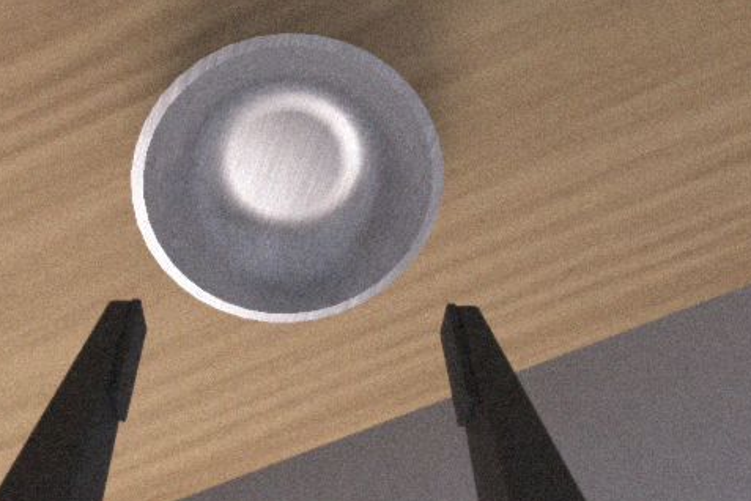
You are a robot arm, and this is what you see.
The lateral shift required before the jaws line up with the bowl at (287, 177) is 0.3 cm to the left.
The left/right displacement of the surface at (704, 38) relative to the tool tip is 12.1 cm to the right.
